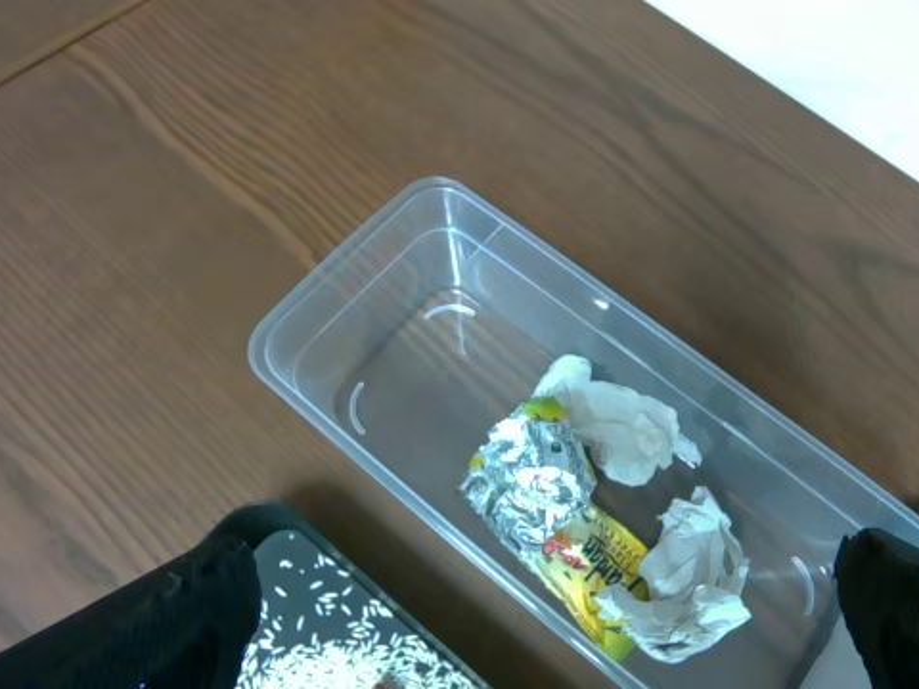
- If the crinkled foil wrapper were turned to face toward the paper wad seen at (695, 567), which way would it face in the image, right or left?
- right
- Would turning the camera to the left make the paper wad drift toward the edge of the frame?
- yes
